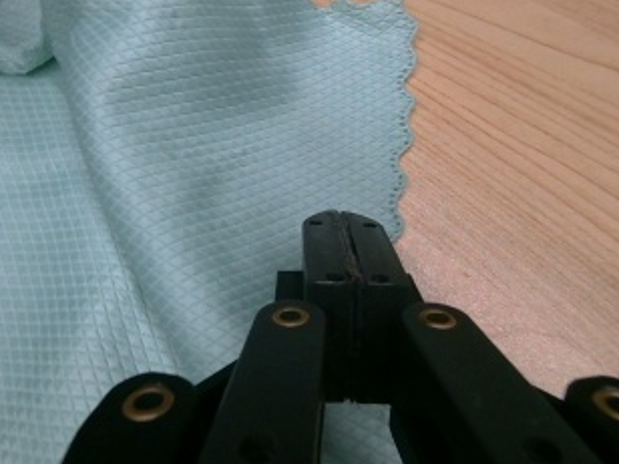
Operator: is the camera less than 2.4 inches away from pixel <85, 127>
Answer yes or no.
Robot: no
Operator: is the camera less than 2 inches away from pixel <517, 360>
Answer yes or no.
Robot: no
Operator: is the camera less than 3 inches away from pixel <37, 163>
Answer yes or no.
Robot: no
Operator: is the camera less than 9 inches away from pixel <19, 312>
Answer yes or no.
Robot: yes
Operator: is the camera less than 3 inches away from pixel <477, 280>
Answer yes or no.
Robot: no
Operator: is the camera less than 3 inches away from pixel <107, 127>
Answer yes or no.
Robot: no
